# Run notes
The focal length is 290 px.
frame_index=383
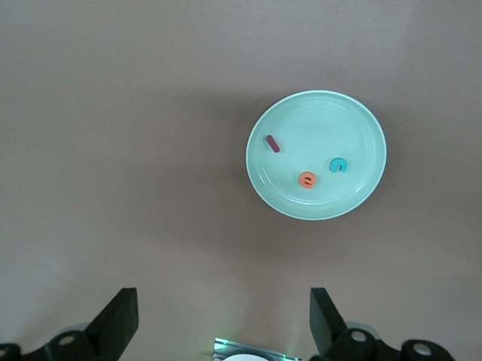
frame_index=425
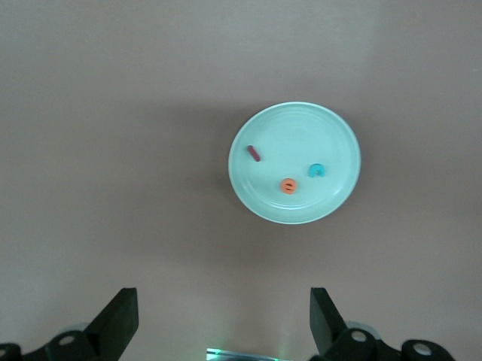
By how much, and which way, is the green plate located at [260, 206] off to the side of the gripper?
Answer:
For the green plate located at [260, 206]: 38mm right.
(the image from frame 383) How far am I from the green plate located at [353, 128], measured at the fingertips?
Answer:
Close to 331mm.
